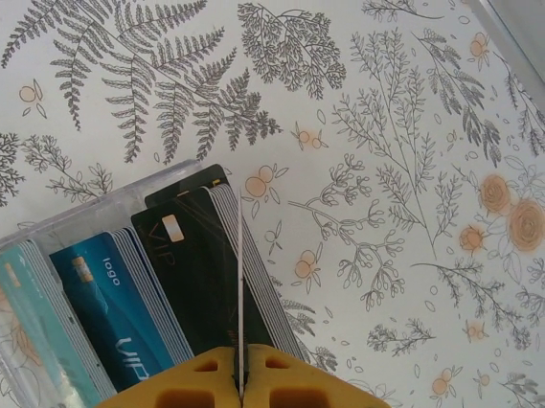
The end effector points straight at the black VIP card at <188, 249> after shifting 0.8 inches to the left and 0.0 inches up.
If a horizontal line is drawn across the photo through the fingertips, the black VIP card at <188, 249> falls above it.
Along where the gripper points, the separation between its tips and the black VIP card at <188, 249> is 2.3 inches.
